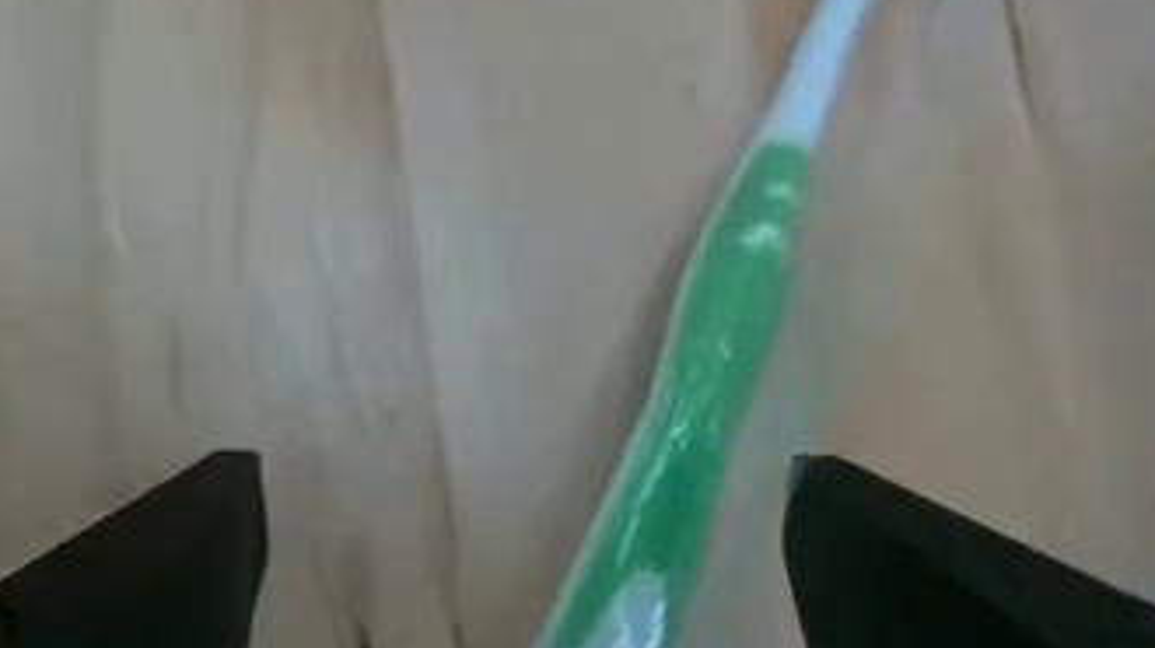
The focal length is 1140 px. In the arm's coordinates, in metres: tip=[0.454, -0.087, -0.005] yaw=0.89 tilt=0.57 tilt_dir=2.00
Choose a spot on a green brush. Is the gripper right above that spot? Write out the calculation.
Green brush: at (715, 373)
Going straight down, the gripper lands at: (495, 497)
Gap right in the image ≈ 0.024 m
Gap up in the image ≈ 0.013 m
Image right, in the arm's axes = (cos(yaw), sin(yaw)) = (cos(0.89), sin(0.89)) = (0.629, 0.777)
Image up, in the arm's axes = (-sin(yaw), cos(yaw)) = (-0.777, 0.629)
Move = gap right × image right + gap up × image up = 0.024 × (0.629, 0.777) + 0.013 × (-0.777, 0.629) = (0.005, 0.027) m
Target = tip + move = (0.454, -0.087) + (0.005, 0.027) = (0.459, -0.060) m
Length of the move = √(0.005² + 0.027²) = 0.027 m
Lined up (within 0.02 m)? 0.027 ≥ 0.02, so no
